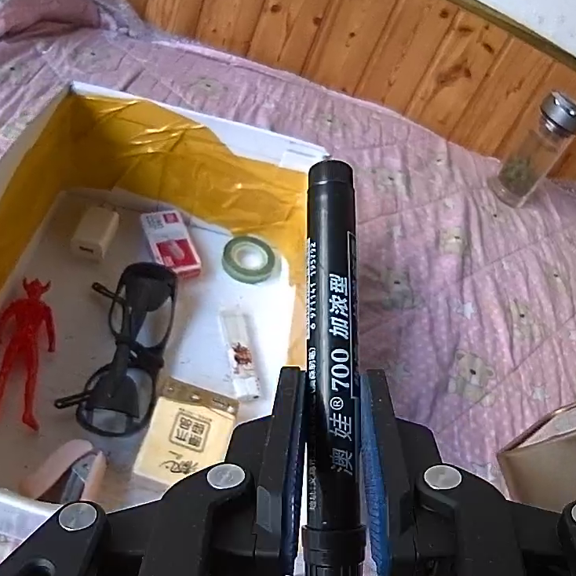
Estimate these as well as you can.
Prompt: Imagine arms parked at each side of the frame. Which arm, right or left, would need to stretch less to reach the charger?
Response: left

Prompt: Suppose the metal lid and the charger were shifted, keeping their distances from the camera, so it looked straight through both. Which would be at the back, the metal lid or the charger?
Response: the metal lid

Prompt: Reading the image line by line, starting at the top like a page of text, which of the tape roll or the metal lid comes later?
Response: the tape roll

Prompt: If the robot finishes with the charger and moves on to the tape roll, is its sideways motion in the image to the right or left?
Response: right

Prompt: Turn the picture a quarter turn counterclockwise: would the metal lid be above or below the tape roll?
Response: above

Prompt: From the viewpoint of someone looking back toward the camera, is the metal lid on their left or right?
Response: left

